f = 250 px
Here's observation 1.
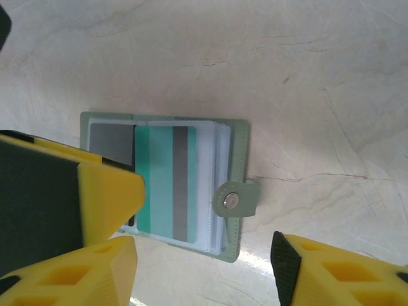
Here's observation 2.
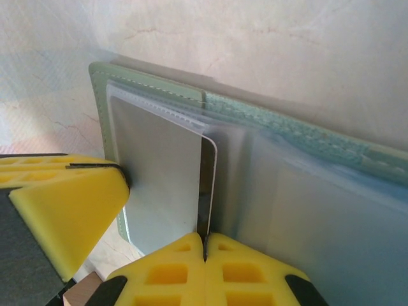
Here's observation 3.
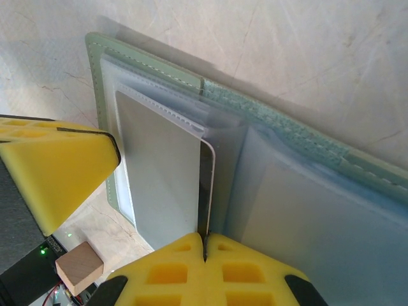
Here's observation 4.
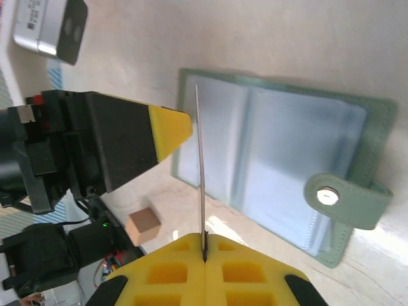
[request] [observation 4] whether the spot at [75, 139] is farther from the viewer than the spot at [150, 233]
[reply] No.
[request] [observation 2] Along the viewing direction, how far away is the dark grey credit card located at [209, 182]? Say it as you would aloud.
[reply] Eighty-one millimetres.
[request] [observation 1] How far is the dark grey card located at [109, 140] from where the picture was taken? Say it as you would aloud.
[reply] Two hundred eighteen millimetres.
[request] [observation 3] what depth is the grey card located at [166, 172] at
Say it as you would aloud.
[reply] Ninety-five millimetres.
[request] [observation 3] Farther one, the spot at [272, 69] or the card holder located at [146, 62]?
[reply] The card holder located at [146, 62].
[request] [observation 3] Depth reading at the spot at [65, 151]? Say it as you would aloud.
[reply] Eighty-nine millimetres.
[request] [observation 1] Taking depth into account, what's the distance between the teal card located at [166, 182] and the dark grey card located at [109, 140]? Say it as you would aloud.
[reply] Sixty-eight millimetres.
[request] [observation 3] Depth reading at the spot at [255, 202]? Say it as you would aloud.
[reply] Eighty-one millimetres.
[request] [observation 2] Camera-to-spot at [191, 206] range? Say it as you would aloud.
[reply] Ninety-one millimetres.
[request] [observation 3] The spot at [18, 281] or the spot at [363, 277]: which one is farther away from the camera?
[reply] The spot at [18, 281].
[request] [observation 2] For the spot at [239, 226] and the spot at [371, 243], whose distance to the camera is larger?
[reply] The spot at [239, 226].
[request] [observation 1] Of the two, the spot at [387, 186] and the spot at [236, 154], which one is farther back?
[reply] The spot at [236, 154].
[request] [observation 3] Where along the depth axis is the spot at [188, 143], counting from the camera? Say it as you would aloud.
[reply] Seventy-nine millimetres.
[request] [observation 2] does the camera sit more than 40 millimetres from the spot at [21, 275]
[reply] Yes.
